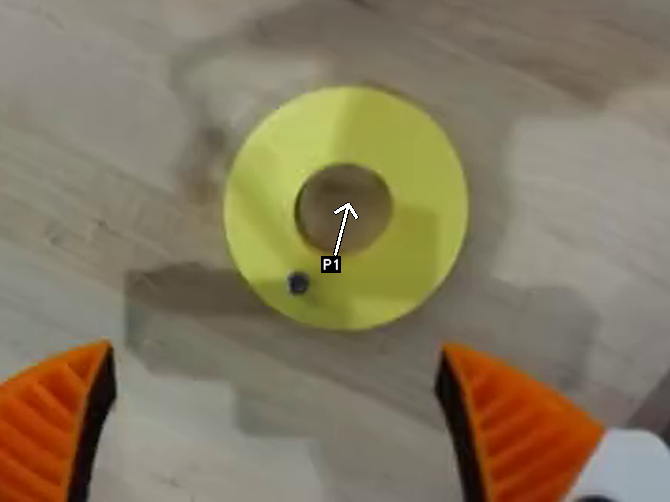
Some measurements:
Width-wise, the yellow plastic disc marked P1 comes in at 88 mm.
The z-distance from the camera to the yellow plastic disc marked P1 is 264 mm.
